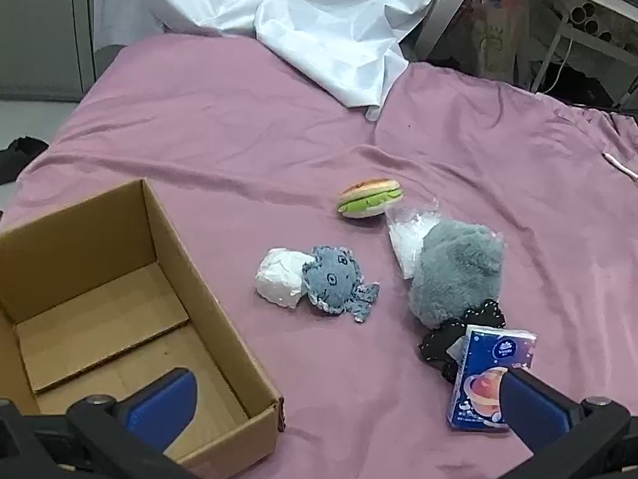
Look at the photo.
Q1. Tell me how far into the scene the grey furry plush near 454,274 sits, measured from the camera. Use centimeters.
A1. Approximately 32.5 cm.

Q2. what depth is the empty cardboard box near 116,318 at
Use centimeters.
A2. Looks like 33.3 cm.

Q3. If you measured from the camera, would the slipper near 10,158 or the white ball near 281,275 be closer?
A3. The white ball.

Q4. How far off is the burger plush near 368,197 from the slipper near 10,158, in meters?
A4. roughly 1.059 m

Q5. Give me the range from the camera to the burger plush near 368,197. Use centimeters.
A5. Close to 41.8 cm.

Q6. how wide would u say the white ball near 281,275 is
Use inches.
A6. About 1.5 in.

